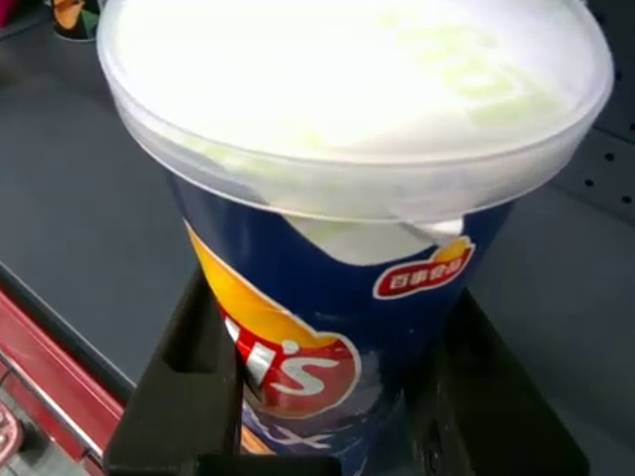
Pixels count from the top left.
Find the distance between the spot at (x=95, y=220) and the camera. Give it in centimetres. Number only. 30.1
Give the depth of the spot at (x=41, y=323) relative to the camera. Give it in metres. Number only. 0.258
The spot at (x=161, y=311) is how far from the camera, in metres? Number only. 0.263
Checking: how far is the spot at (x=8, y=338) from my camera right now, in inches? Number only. 10.6
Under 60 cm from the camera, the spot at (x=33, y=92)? Yes
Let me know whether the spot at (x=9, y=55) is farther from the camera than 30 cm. Yes
